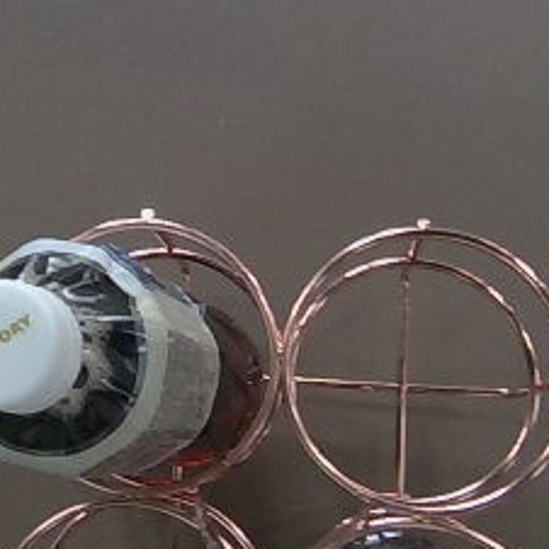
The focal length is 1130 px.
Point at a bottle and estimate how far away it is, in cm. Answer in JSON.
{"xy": [71, 406], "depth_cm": 29.6}
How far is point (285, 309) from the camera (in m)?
0.476
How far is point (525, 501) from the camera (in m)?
0.457
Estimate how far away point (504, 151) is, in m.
0.475
